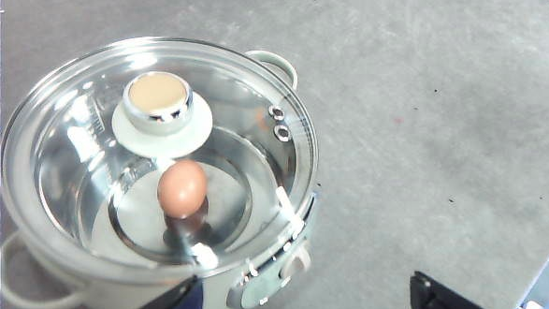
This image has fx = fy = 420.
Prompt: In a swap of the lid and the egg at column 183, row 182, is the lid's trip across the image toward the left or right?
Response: right

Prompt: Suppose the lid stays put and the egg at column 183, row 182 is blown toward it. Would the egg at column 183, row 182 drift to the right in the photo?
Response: no

